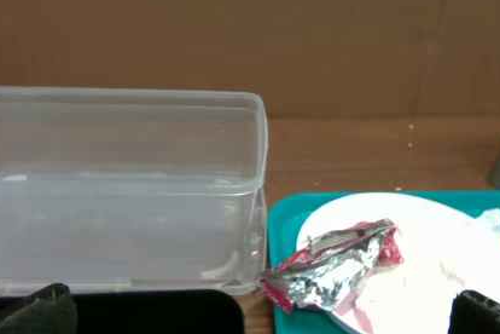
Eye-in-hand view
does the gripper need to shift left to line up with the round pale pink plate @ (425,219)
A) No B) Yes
A

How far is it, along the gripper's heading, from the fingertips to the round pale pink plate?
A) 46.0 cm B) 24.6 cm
B

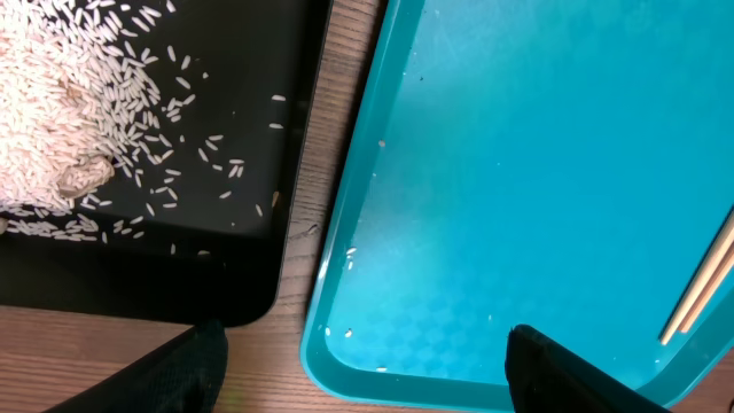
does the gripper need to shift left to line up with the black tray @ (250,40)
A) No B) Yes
B

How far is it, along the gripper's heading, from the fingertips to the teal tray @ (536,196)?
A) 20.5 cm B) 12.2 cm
B

